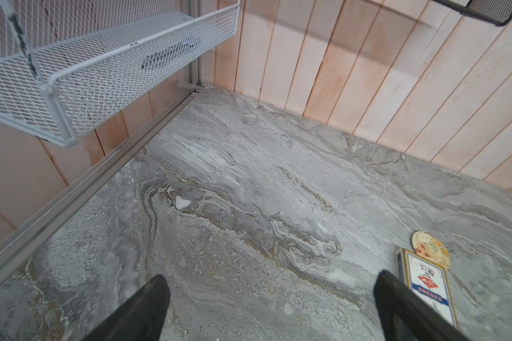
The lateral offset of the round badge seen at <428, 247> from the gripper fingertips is 9.7 in to the right.
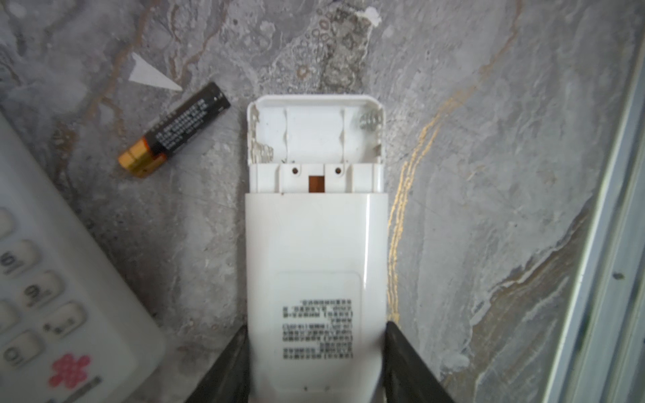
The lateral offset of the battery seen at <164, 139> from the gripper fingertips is 2.1 in to the left.
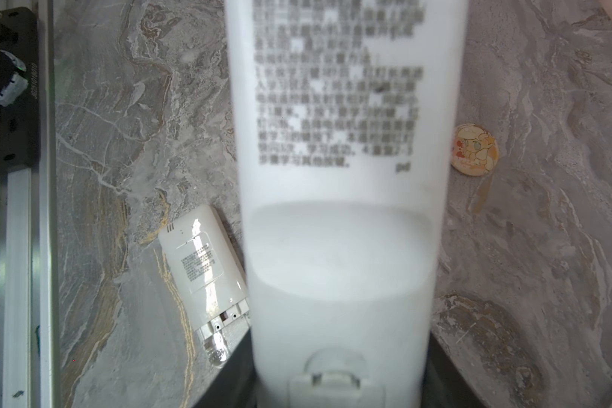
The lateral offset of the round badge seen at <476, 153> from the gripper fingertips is 6.3 in to the right.
